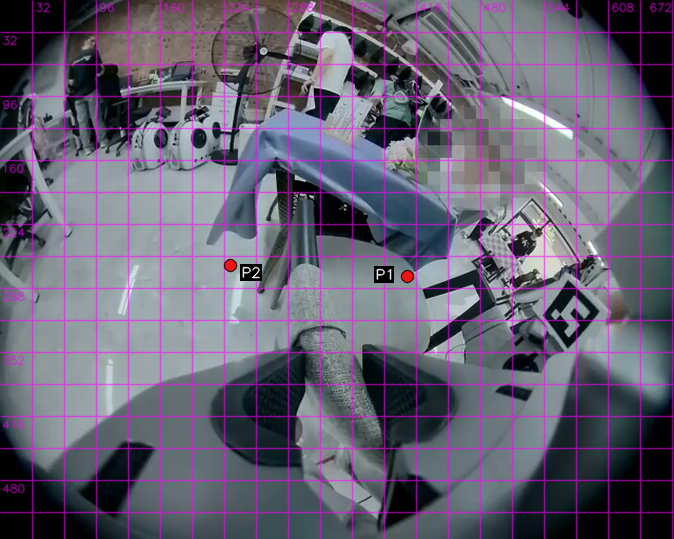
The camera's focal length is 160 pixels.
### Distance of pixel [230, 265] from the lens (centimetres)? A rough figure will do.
~72 cm

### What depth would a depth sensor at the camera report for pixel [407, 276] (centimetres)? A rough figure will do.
~49 cm

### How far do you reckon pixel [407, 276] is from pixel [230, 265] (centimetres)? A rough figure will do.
~79 cm

